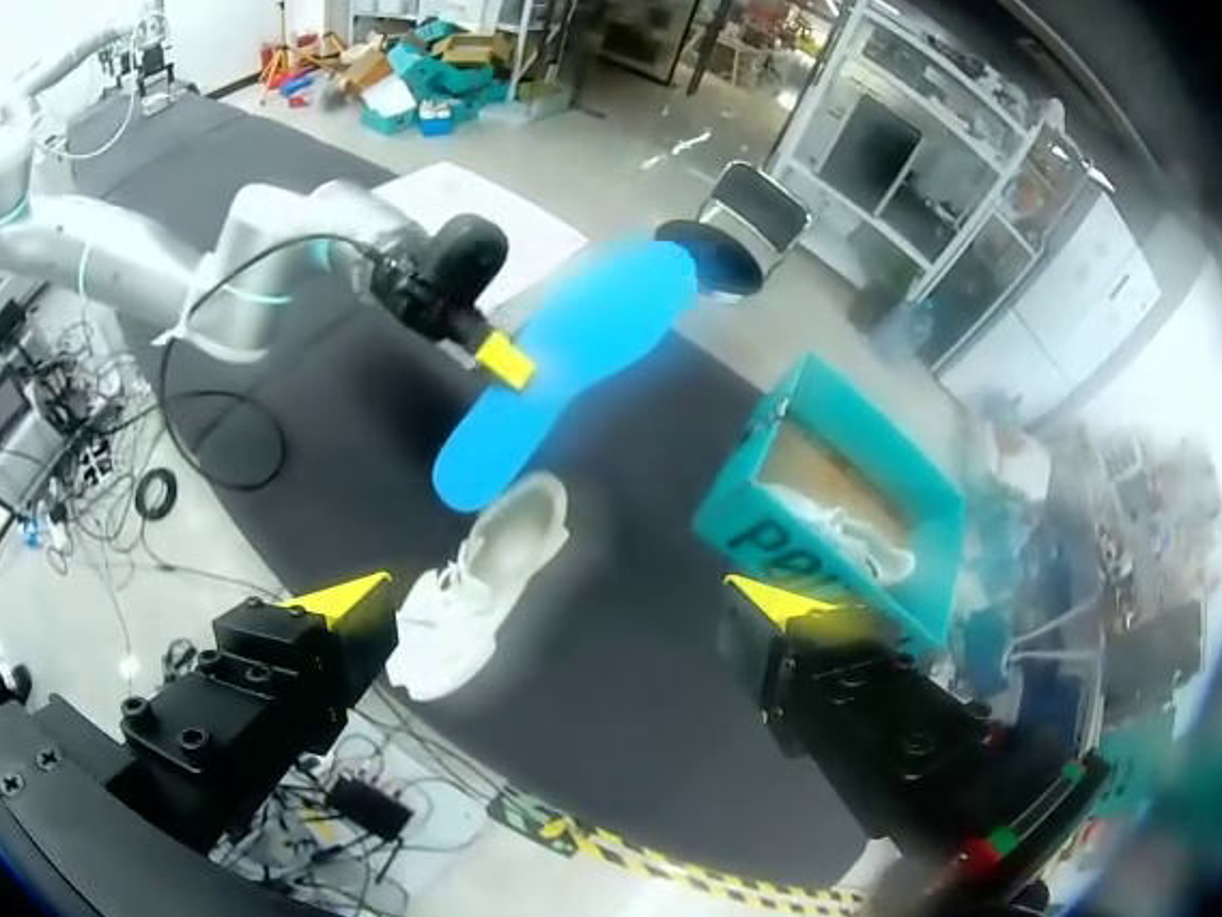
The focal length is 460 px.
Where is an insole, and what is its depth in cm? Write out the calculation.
Location: (609, 315)
Edges: (432, 482), (678, 247)
Apparent span = sqrt((678 - 432)**2 + (482 - 247)**2) = 340 px
Actual span ~ 25.8 cm
Distance from the camera = focal length * actual span / apparent span = 460 * 25.8 / 340 = 34.9 cm
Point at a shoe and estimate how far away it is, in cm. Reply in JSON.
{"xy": [452, 616], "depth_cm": 39.6}
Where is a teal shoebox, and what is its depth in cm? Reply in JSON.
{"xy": [816, 440], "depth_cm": 70.1}
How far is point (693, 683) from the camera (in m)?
0.483
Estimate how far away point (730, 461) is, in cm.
63.6
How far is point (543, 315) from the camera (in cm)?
33.2
